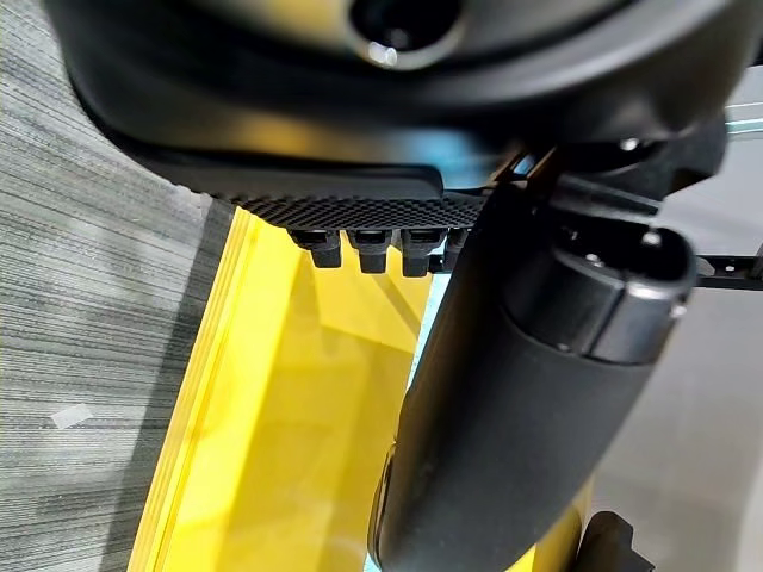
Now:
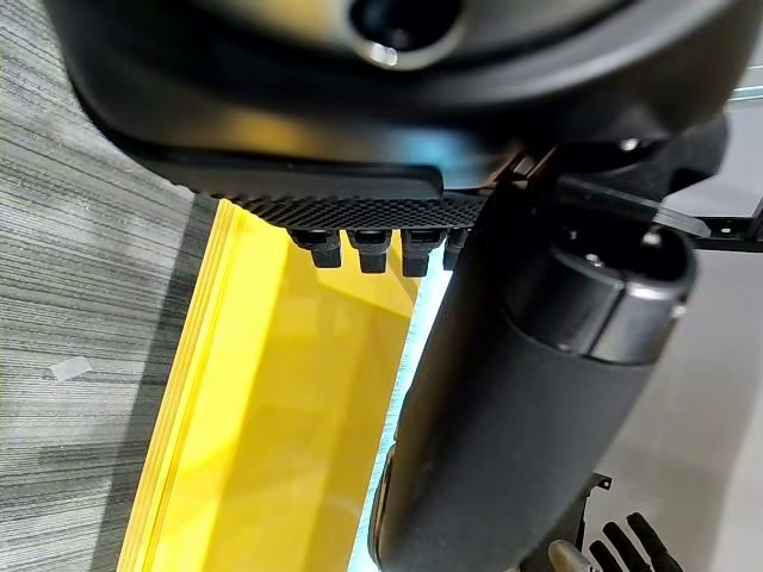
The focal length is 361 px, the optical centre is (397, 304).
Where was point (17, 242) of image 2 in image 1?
[22, 294]
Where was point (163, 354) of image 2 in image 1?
[165, 397]
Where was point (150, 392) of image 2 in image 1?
[151, 437]
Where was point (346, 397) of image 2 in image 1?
[348, 438]
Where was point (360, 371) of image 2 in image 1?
[362, 411]
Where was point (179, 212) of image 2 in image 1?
[184, 257]
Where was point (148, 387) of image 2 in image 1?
[149, 432]
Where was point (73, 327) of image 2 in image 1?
[75, 374]
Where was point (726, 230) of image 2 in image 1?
[730, 268]
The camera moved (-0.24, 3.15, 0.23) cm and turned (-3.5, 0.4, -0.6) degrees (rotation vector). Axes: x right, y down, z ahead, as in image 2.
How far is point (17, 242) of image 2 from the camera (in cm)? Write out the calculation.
In image 1: (22, 294)
Lens distortion: small
Corrected for the turn = (22, 294) rotated by (3.5, -0.4, 0.6) degrees = (15, 268)
Disparity in y = 268 - 242 = 26 px
Pixels from centre = 268 - 304 = -36 px
Depth = (focal length × move down - pixels from centre × move ahead) / disparity = (361 × 3.15 - (-36) × 0.23) / 26 = (1137.15 - (-8.28)) / 26 = 1145.43 / 26 = 44.1 cm
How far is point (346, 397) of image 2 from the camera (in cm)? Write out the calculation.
In image 1: (348, 438)
Lens distortion: small
Corrected for the turn = (348, 438) rotated by (3.5, -0.4, 0.6) degrees = (345, 413)
Disparity in y = 413 - 397 = 16 px
Pixels from centre = 413 - 304 = 109 px
Depth = (focal length × move down - pixels from centre × move ahead) / disparity = (361 × 3.15 - 109 × 0.23) / 16 = (1137.15 - 25.07) / 16 = 1112.08 / 16 = 69.5 cm
